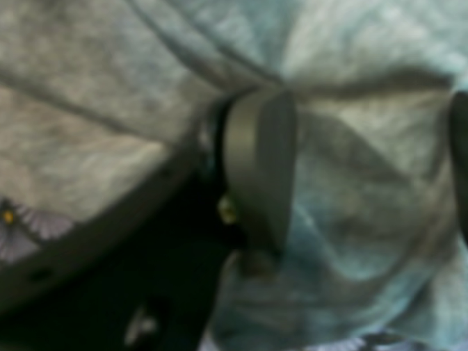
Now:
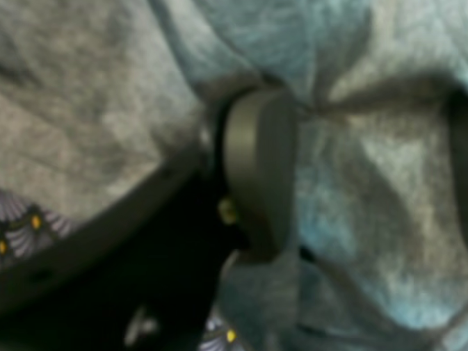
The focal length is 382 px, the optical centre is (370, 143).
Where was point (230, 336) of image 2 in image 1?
hidden
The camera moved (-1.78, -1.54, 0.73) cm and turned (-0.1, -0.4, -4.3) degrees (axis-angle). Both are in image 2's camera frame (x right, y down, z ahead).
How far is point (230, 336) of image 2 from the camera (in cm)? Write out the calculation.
Match in image 1: hidden, so can't triangulate
Depth by eye ≈ 15.7 cm
